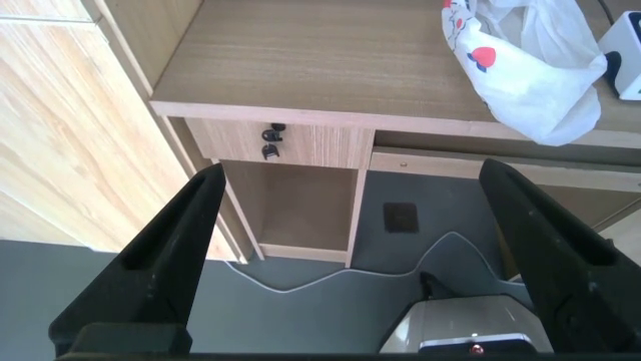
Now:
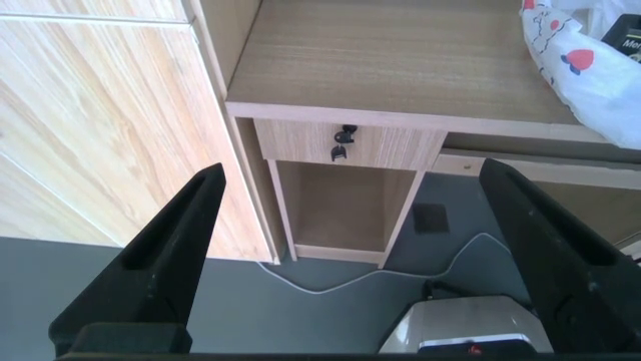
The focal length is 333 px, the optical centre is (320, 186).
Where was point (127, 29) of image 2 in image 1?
[35, 28]
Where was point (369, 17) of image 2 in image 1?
[307, 16]
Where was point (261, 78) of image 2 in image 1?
[189, 77]
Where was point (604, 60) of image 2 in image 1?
[506, 58]
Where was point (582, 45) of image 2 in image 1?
[484, 43]
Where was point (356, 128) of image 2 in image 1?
[284, 127]
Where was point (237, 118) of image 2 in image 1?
[170, 117]
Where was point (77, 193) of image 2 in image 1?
[30, 192]
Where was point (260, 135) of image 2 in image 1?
[195, 134]
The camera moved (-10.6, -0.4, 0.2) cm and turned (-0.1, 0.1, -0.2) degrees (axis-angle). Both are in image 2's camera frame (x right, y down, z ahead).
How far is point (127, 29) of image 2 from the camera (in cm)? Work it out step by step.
In image 1: (35, 28)
Lens distortion: small
With the camera's turn undone = (35, 28) rotated by (0.1, -0.1, 0.2) degrees = (34, 26)
Disparity in x = 34 - 127 = -93 px
Pixels from centre = 34 - 320 = -286 px
Depth = (focal length * move right - pixels from centre * move ahead) / disparity = (333 * (-10.6) - (-286) * 0.2) / (-93) = (-3529.8 - (-57.2)) / (-93) = -3472.6 / (-93) = 37.3 cm
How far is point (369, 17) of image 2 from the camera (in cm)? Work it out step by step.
In image 1: (307, 16)
Lens distortion: small
With the camera's turn undone = (307, 16) rotated by (0.1, -0.1, 0.2) degrees = (307, 15)
Disparity in x = 307 - 369 = -62 px
Pixels from centre = 307 - 320 = -13 px
Depth = (focal length * move right - pixels from centre * move ahead) / disparity = (333 * (-10.6) - (-13) * 0.2) / (-62) = (-3529.8 - (-2.6)) / (-62) = -3527.2 / (-62) = 56.9 cm
